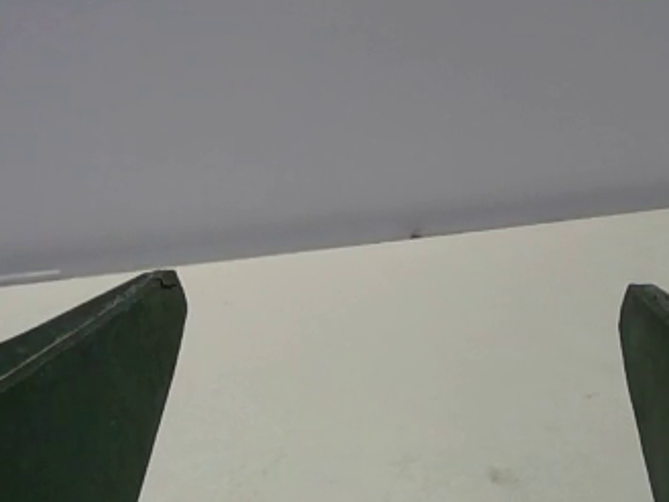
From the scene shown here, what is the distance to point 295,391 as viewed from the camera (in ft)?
1.96

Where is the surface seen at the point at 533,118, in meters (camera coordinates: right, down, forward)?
(0.176, -0.117, 0.688)

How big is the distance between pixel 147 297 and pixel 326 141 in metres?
0.55

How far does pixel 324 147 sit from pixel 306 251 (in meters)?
0.11

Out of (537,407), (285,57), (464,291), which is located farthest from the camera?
(464,291)

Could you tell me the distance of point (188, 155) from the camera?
2.190 ft

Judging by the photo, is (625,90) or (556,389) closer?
(556,389)

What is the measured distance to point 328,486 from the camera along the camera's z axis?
53.4 centimetres

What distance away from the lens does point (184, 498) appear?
1.749 feet

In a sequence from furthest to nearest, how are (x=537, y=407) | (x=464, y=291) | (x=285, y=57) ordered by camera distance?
(x=464, y=291)
(x=285, y=57)
(x=537, y=407)

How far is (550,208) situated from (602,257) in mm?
80

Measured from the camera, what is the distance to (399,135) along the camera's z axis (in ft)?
2.23

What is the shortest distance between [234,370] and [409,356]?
13.2 centimetres

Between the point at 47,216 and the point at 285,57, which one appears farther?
the point at 47,216

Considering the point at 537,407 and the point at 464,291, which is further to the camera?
the point at 464,291

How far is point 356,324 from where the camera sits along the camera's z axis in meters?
0.65

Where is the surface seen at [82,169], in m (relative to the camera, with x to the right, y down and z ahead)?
(-0.200, -0.066, 0.664)

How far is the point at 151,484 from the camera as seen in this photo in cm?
54.3

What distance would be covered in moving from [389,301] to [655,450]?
1.776 ft

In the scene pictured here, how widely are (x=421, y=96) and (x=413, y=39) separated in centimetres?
5.3

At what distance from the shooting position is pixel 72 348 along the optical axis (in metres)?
0.11

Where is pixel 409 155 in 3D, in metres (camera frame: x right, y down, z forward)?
(0.067, -0.084, 0.695)

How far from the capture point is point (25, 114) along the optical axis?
628mm
